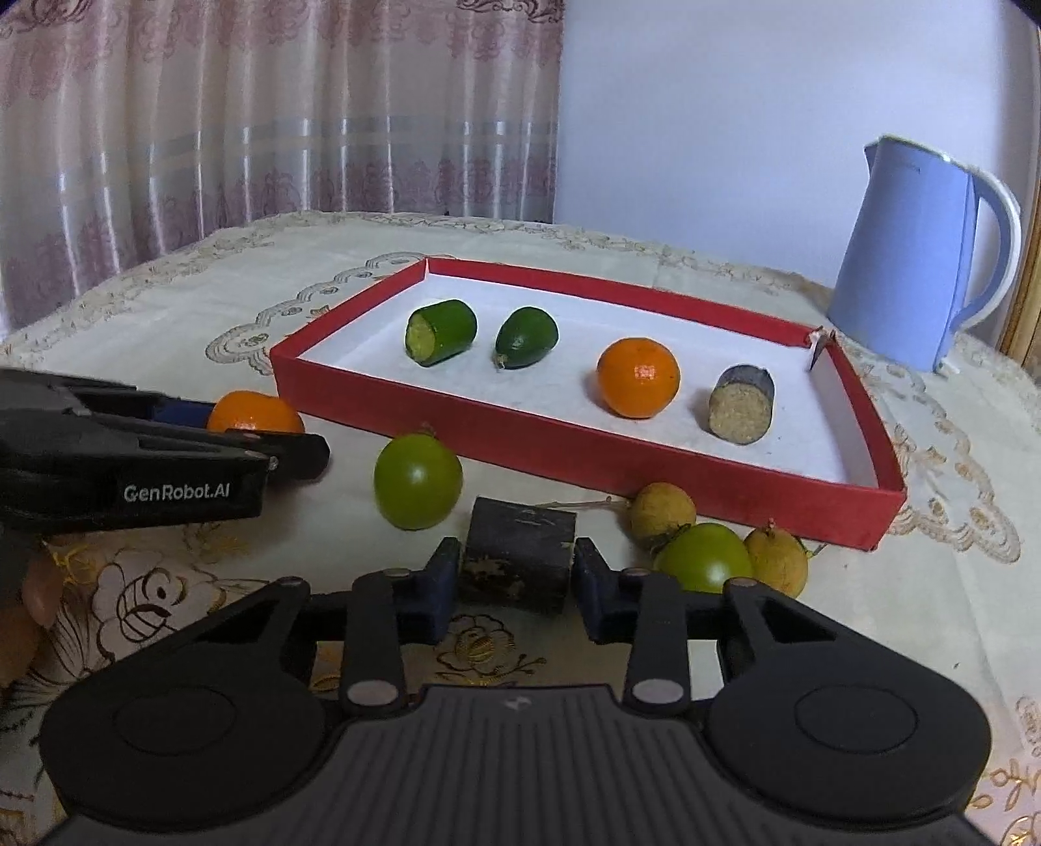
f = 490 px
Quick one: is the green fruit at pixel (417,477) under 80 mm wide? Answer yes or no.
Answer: yes
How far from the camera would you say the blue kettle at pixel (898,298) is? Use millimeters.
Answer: 355 mm
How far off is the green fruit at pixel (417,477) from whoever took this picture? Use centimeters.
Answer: 17.0 cm
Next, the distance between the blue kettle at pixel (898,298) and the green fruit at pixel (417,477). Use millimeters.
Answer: 474 mm
